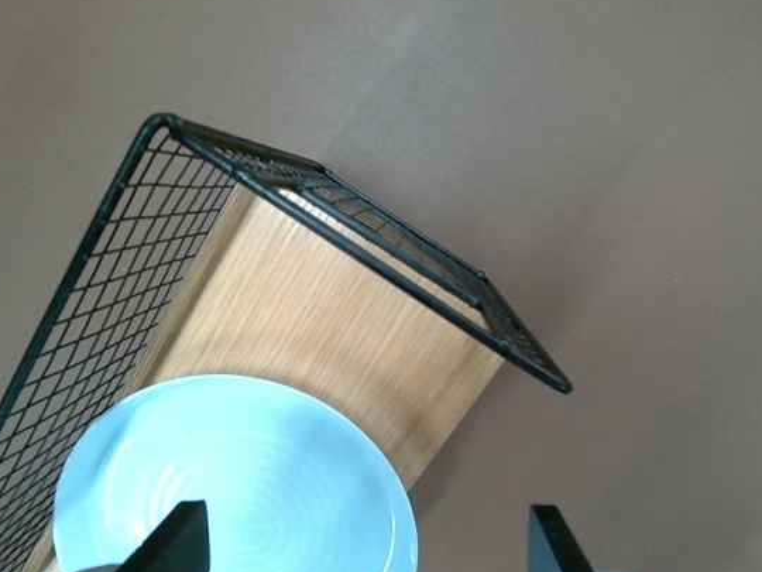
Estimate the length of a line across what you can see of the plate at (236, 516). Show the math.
True size ≈ 17.9 cm
Edge pixels: (54, 515), (412, 515)
Size in the image = 412 − 54 = 358 px
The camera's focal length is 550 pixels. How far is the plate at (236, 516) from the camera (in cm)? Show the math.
Distance from the camera = focal length × true size ÷ size in the image = 550 × 17.9 ÷ 358 = 27.5 cm
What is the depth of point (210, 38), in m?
0.387
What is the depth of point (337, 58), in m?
0.389
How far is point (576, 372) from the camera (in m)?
0.438
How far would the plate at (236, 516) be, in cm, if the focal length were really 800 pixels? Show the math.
Distance from the camera = focal length × true size ÷ size in the image = 800 × 17.9 ÷ 358 = 40.0 cm
